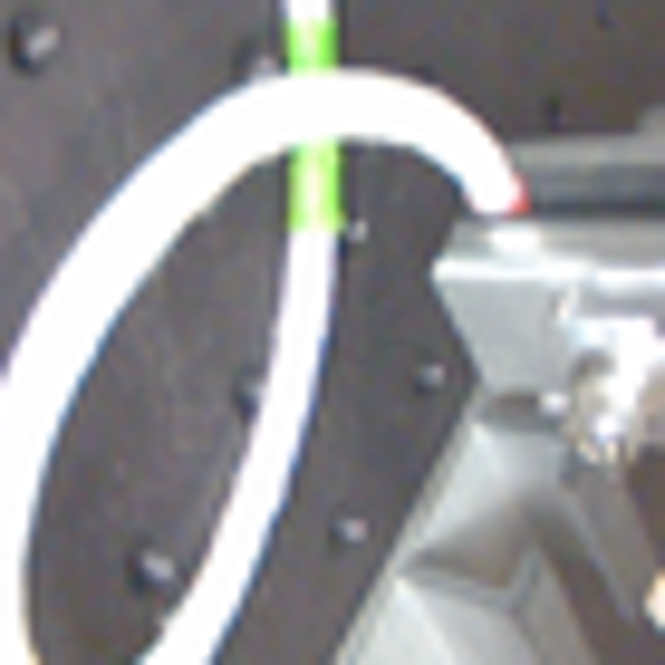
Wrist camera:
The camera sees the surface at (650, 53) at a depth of 207 millimeters.
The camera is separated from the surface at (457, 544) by 162 millimeters.
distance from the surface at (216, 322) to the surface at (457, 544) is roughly 51 millimeters
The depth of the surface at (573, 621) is 149 millimeters.
